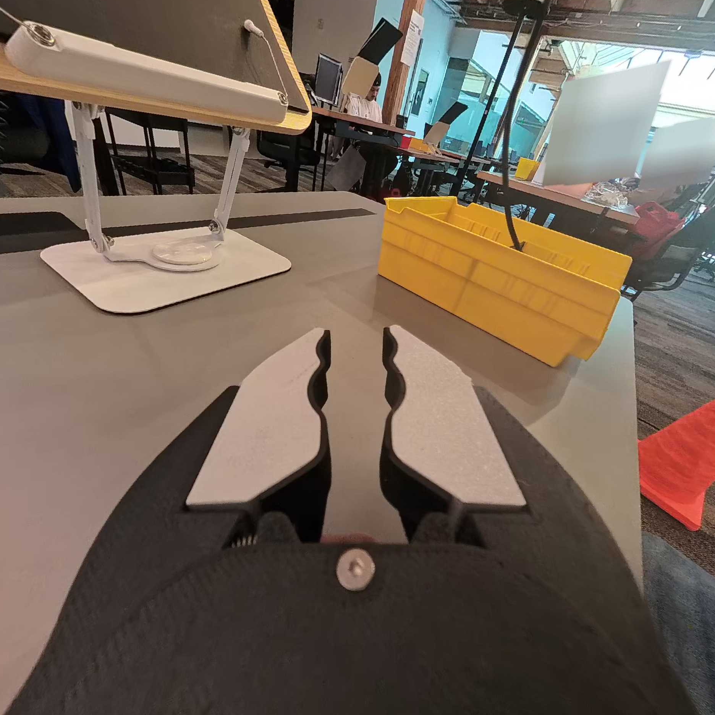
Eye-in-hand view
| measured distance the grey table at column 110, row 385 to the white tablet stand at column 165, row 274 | 16.7cm |
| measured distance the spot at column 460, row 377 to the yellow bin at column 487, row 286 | 29.5cm |
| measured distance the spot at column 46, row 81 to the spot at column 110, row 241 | 15.4cm |
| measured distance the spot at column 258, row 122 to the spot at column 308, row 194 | 48.9cm |
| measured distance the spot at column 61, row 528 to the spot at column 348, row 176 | 394.3cm |
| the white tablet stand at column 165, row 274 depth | 33.3cm |
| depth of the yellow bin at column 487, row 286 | 35.3cm |
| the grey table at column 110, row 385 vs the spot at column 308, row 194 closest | the grey table at column 110, row 385 |
